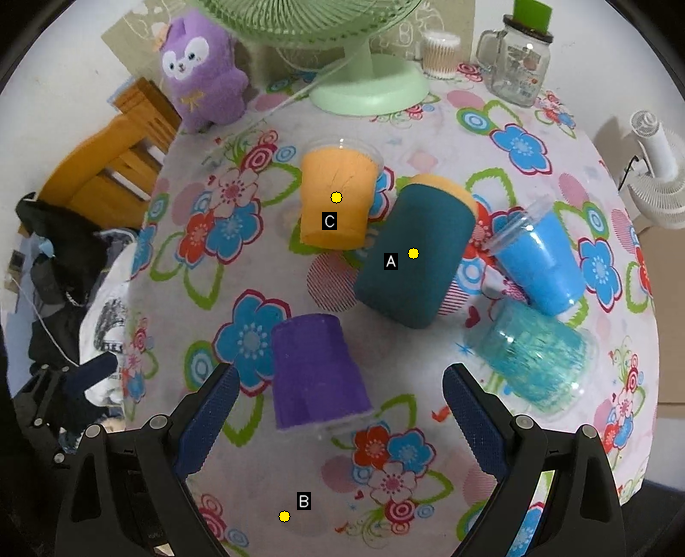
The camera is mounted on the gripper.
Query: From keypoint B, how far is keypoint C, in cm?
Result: 29.2
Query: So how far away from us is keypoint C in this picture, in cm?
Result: 19.0
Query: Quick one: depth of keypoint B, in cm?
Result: 18.2
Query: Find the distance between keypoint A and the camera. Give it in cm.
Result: 17.1
